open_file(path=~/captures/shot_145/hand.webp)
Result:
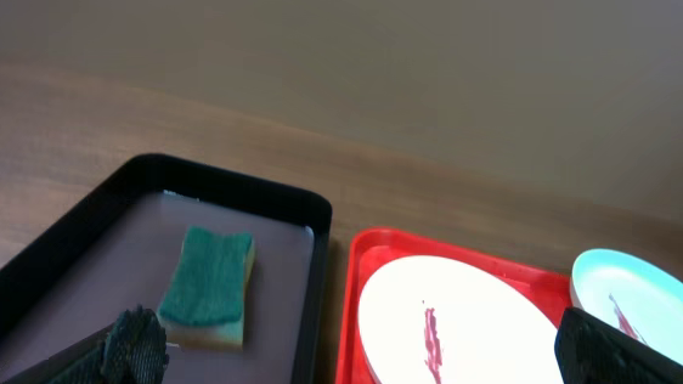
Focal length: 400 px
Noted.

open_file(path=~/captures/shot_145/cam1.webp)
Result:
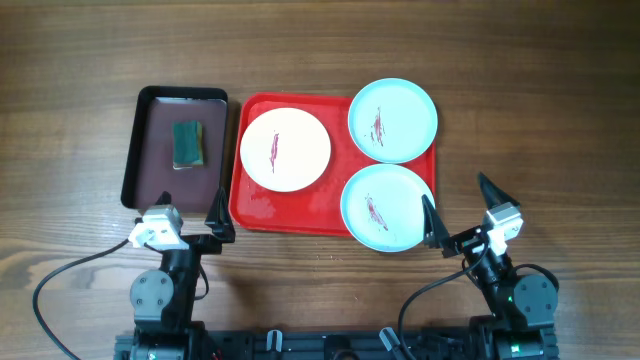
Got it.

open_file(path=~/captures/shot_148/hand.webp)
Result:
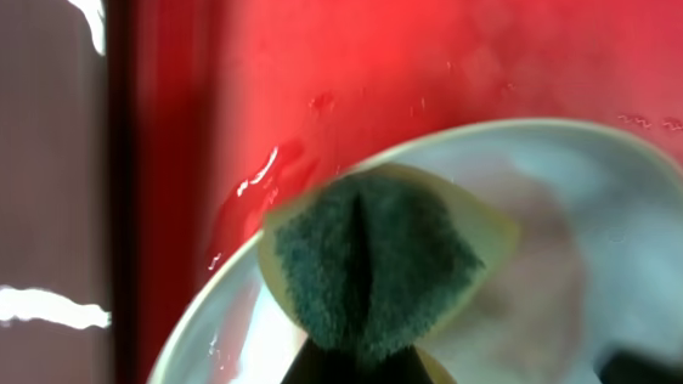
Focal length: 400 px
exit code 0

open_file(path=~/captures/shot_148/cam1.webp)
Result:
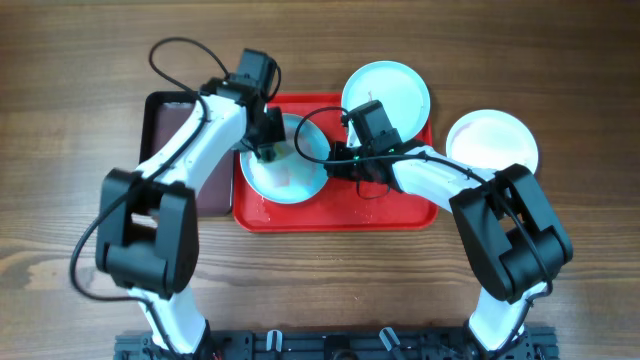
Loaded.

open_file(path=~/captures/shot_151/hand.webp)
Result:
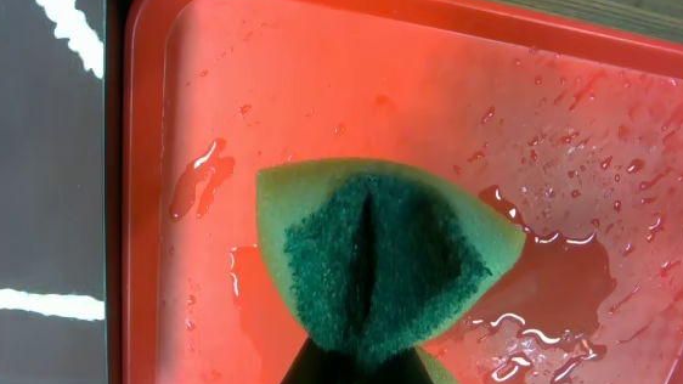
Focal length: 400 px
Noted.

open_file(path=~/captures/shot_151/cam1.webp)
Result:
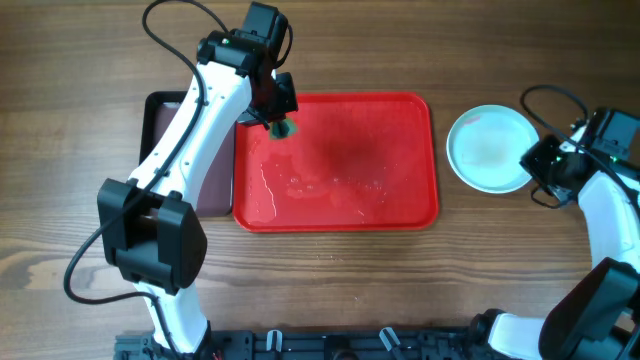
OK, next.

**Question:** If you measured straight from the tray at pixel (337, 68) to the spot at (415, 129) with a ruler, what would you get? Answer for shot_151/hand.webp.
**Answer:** roughly 5.4 cm

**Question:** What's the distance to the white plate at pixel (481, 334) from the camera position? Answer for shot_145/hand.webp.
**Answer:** roughly 33.4 cm

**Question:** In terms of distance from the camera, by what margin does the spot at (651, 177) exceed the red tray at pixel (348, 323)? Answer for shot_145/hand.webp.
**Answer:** roughly 36.0 cm

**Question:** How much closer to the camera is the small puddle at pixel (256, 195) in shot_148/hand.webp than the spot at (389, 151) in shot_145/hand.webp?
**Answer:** 47.6 cm

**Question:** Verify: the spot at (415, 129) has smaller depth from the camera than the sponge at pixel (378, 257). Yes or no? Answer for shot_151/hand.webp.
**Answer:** no

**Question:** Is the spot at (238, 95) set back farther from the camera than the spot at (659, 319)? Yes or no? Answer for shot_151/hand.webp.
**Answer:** no

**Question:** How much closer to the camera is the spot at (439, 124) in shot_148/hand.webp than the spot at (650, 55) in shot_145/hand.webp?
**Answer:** 40.8 cm

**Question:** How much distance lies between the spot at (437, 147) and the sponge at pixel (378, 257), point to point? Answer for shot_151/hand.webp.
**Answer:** roughly 16.7 cm

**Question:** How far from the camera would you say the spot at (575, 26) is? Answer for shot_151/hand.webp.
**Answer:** roughly 20.5 cm

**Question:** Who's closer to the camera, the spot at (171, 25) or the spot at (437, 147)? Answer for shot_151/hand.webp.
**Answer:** the spot at (171, 25)

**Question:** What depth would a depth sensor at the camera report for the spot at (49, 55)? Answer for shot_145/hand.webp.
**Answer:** roughly 55.3 cm

